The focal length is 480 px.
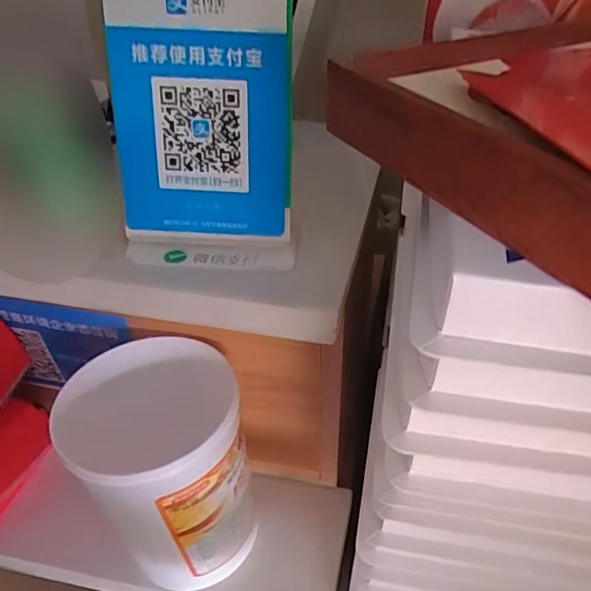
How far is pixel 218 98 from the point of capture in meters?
0.316

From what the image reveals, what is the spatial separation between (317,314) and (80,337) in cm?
25.3

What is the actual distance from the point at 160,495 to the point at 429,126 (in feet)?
0.942

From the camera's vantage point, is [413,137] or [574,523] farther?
[574,523]

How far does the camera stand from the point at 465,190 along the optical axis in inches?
6.47

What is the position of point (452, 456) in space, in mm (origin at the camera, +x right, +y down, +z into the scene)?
(65, 67, 191)

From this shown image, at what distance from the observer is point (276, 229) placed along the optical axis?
33.4 cm

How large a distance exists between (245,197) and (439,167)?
181mm

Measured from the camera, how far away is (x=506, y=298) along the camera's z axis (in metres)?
0.144

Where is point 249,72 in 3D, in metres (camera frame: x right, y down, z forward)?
(-0.027, -0.135, 0.307)

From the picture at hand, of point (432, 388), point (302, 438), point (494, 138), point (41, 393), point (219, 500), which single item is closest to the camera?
point (494, 138)

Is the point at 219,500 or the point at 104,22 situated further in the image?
the point at 219,500

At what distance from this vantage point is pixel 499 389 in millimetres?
166

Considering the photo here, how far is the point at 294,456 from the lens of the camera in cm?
49.6

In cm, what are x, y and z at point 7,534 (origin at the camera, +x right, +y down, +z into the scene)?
(-28.4, 23.7, 48.2)

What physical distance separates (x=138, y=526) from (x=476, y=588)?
246 millimetres

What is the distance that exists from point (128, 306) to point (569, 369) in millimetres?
269

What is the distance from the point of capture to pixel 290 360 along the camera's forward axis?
399mm

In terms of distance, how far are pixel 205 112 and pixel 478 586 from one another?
33.9 cm

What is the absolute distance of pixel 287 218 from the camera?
0.333 metres

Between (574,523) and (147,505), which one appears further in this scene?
(147,505)

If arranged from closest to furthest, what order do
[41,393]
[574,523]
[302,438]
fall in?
[574,523], [302,438], [41,393]

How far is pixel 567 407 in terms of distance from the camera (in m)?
0.163
